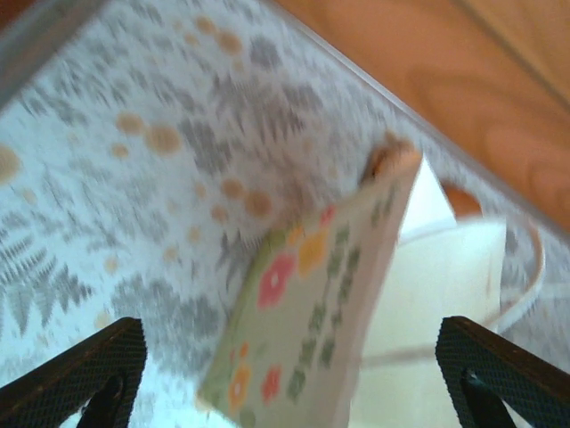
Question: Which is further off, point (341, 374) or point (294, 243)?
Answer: Point (294, 243)

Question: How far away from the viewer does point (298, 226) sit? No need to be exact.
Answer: Approx. 15 inches

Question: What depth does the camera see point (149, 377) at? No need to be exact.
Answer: Approx. 14 inches

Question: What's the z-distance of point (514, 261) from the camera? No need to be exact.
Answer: Approx. 28 inches

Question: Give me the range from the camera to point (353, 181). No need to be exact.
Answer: Approx. 22 inches

